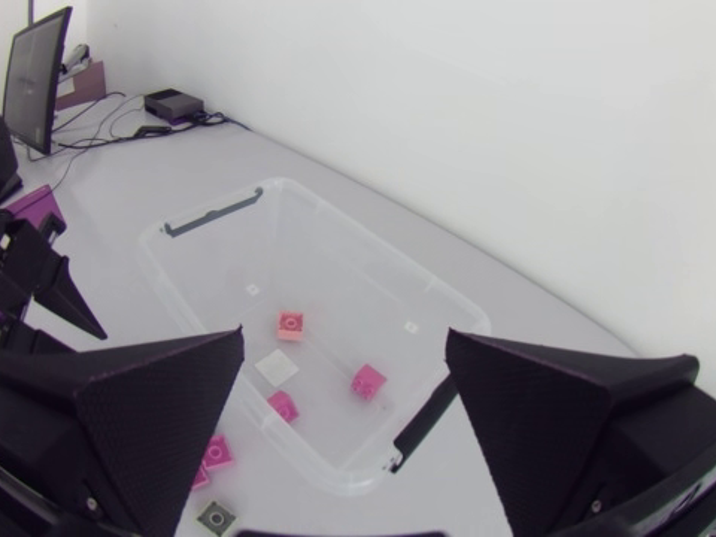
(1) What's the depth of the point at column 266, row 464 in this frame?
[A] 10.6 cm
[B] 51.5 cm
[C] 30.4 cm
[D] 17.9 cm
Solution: [C]
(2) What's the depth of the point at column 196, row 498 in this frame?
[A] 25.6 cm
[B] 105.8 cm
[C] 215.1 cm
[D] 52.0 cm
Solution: [A]
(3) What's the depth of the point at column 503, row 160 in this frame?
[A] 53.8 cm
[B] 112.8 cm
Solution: [A]
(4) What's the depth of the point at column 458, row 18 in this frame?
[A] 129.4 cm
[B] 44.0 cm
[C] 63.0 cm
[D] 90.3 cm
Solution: [B]
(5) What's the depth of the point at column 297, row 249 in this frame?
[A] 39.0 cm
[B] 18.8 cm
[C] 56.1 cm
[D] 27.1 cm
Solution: [A]
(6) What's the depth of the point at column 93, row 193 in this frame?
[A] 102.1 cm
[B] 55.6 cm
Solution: [B]
